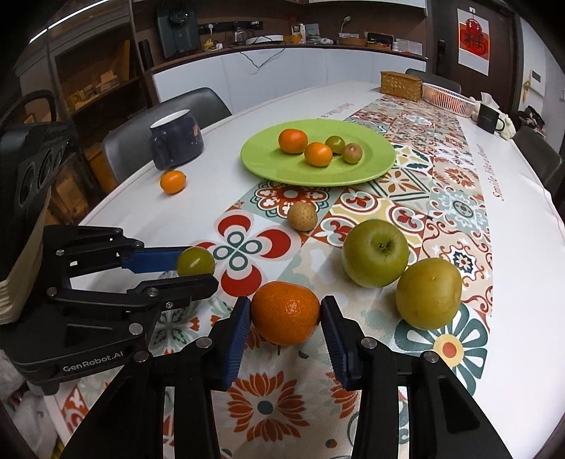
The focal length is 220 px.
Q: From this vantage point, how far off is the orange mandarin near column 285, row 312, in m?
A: Roughly 0.103 m.
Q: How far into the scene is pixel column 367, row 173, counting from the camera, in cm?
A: Roughly 22.6 cm.
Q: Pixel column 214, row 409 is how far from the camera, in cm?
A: Roughly 10.7 cm.
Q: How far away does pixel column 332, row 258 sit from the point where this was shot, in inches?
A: Roughly 7.1 in.
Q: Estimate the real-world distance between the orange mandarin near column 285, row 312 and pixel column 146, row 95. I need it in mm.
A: Roughly 1162 mm.
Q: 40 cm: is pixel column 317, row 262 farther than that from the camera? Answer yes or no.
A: No.
